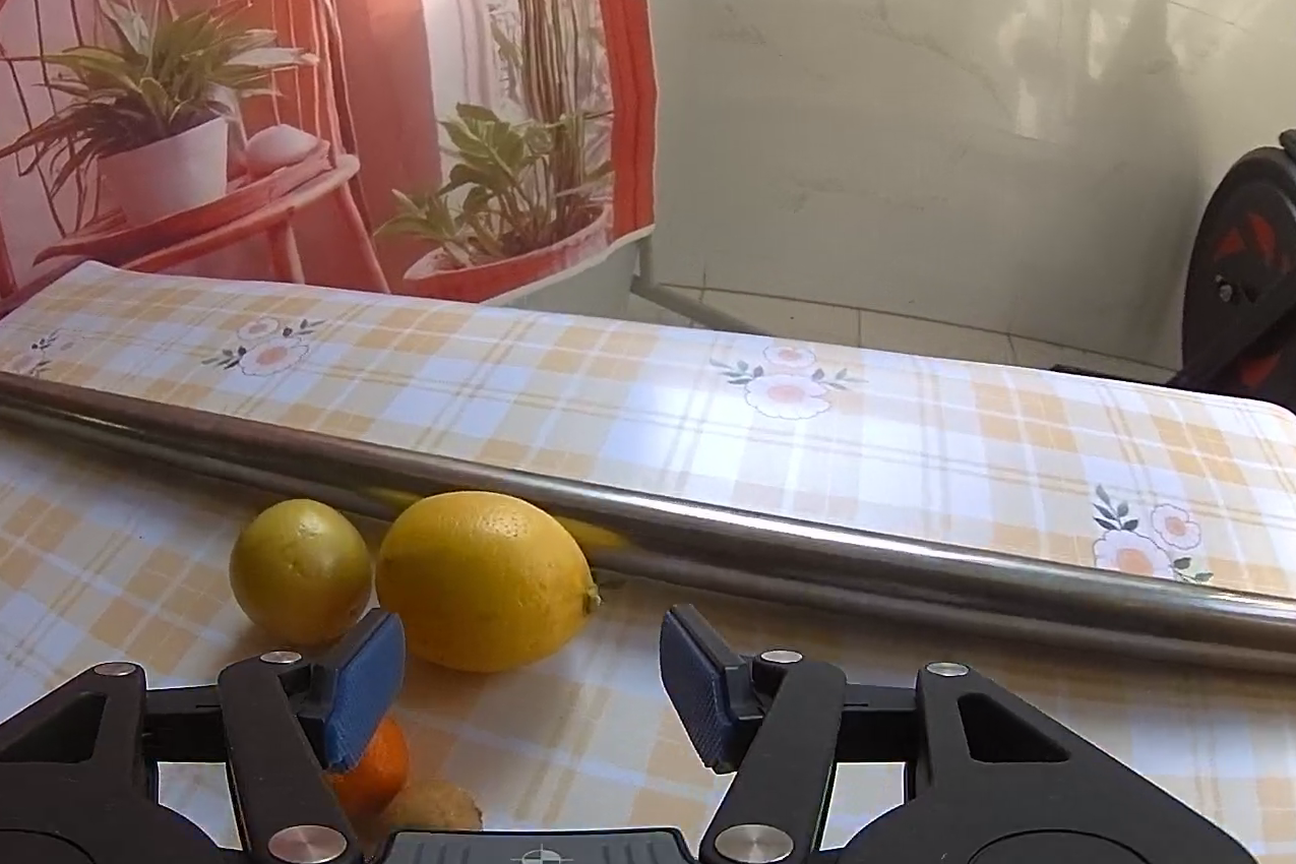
Can you estimate how wide the lemon at pixel (485, 579) actually is, in m? -> 0.062 meters
How far does the camera sit from the lemon at pixel (485, 579), in m? -> 0.202 meters
How far is the lemon at pixel (485, 579) to the orange at pixel (377, 777), in m? -> 0.060 meters
Where along the depth axis is the orange at pixel (377, 777), counting from the camera, in m? -> 0.179 meters
